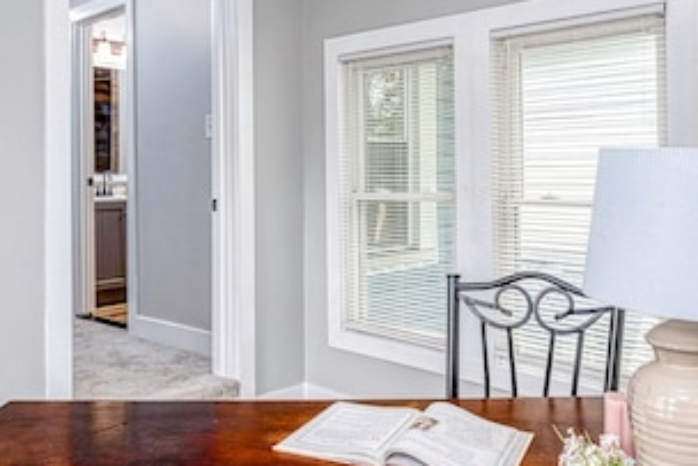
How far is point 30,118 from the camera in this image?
2762mm

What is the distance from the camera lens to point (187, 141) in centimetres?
423

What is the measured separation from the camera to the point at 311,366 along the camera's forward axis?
154 inches

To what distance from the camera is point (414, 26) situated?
10.9ft

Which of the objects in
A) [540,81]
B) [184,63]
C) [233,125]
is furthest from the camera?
[184,63]

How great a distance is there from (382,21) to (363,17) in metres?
0.13

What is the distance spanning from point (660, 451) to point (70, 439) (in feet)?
3.48

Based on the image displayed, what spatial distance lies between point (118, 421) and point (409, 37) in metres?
2.29

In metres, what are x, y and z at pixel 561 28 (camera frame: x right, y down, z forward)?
(0.83, -0.80, 2.87)

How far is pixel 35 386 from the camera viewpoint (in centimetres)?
285

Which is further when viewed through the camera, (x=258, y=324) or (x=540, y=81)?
(x=258, y=324)

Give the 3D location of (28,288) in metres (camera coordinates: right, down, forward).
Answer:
(-1.17, 0.20, 2.81)

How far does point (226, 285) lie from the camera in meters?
3.64

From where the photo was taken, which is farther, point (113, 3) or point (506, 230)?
point (113, 3)

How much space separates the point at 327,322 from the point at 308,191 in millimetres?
670

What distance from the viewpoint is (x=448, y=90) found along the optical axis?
3.30m

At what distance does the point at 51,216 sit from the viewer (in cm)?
283

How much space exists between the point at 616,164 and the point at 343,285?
8.50ft

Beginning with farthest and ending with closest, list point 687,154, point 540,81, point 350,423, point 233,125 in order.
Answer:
point 233,125 → point 540,81 → point 350,423 → point 687,154

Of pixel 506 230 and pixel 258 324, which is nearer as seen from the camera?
pixel 506 230

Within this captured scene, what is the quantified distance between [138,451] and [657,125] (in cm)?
207

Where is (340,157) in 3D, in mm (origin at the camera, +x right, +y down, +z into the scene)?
(-38, -383, 3716)

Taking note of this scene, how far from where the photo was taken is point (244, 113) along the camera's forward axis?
141 inches
